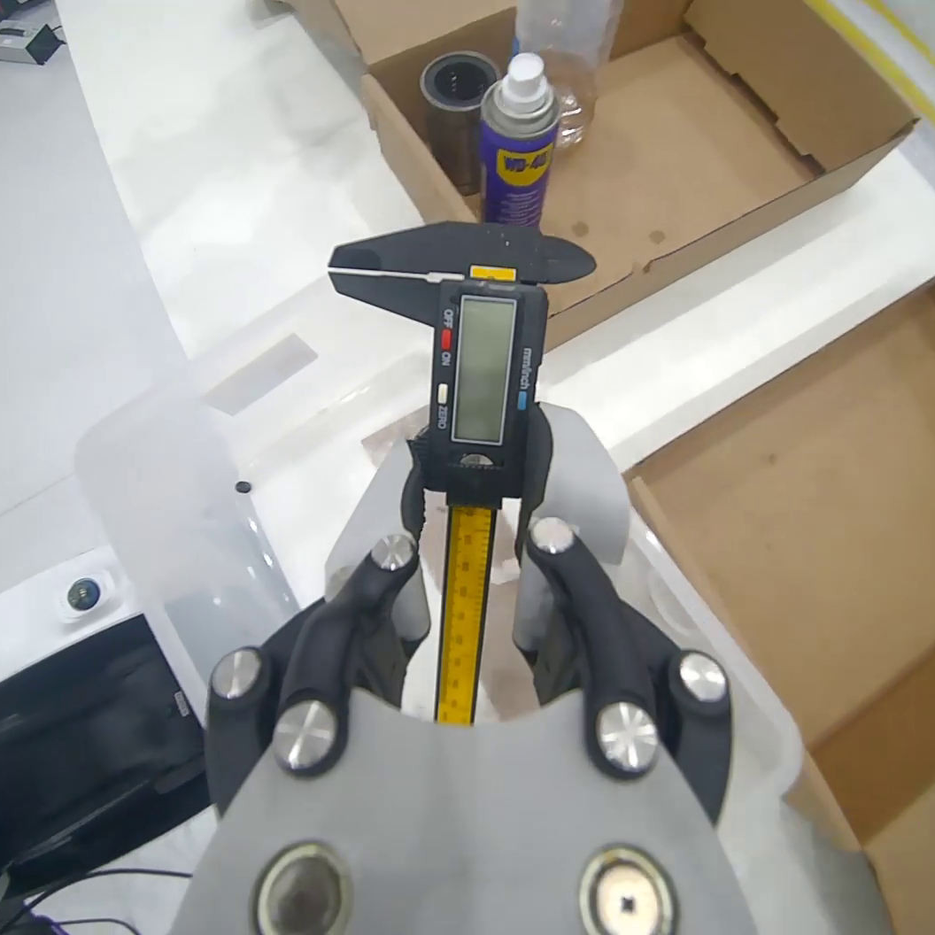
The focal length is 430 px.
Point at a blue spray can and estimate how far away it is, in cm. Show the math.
Position in the image: (516, 150)
Edge pixels: (480, 138), (554, 140)
Size in the image = sqrt((554 - 480)**2 + (140 - 138)**2) = 74 px
Real size ~ 4.1 cm
Depth = focal length * real size / size in the image = 430 * 4.1 / 74 = 23.8 cm
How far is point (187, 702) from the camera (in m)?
0.68
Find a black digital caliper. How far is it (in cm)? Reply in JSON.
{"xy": [485, 373], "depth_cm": 12.2}
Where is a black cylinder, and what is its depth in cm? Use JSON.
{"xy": [454, 107], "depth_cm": 24.9}
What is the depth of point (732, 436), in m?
0.28
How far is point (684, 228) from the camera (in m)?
0.31
